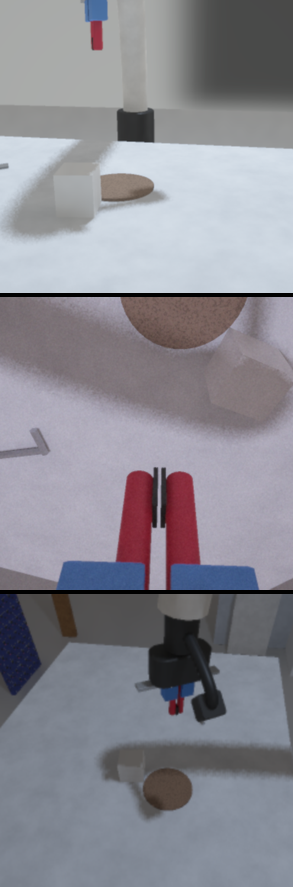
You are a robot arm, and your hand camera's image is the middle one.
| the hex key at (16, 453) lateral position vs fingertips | left: 15.5 cm |
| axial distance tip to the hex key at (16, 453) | 17.0 cm |
